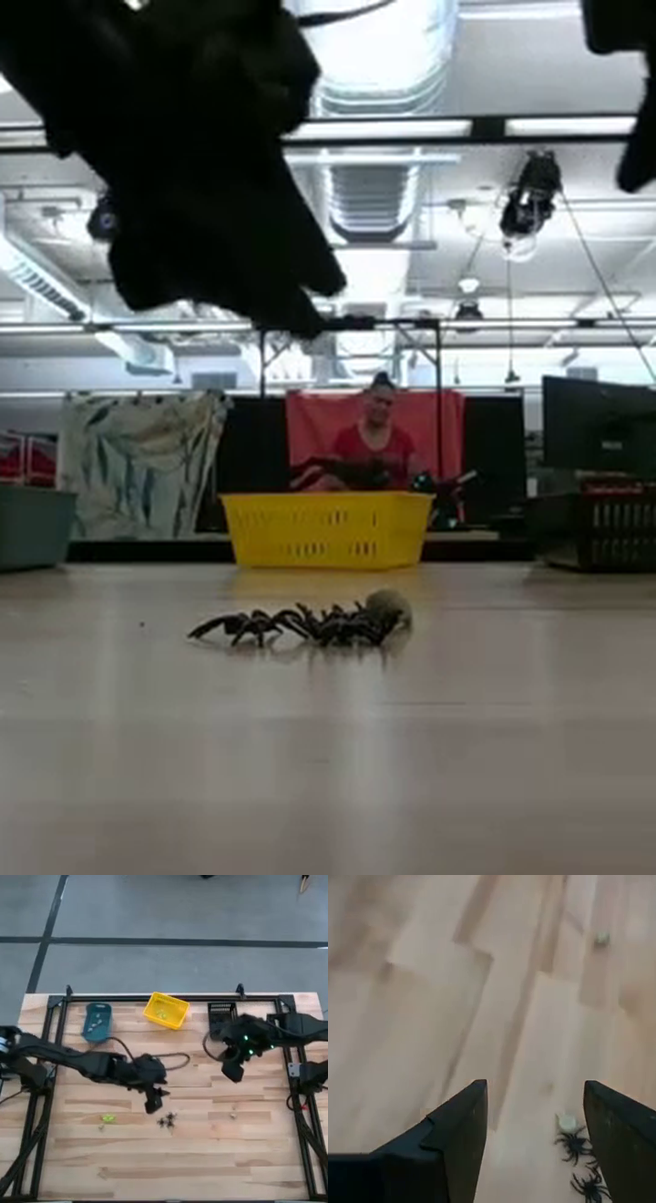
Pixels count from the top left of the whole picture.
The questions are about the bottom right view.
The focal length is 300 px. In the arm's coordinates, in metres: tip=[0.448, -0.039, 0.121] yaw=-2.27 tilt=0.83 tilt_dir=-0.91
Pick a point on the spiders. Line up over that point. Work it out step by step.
Spiders: pixel (578, 1147)
Going straight down, the gripper lands at: (486, 1138)
Gap right in the picture ≈ 0.071 m
Gap up in the picture ≈ -0.004 m
Picture right, in the arm's axes = (cos(yaw), sin(yaw)) = (cos(-2.27), sin(-2.27)) = (-0.644, -0.765)
Picture up, in the arm's axes = (-sin(yaw), cos(yaw)) = (0.765, -0.644)
Move = gap right × picture right + gap up × picture up = 0.071 × (-0.644, -0.765) + (-0.004) × (0.765, -0.644) = (-0.049, -0.052) m
Goal = tip + move = (0.448, -0.039) + (-0.049, -0.052) = (0.399, -0.091) m
Distance to move = √((-0.049)² + (-0.052)²) = 0.071 m
Lined up before moving (within 0.02 m)? 0.071 ≥ 0.02, so no
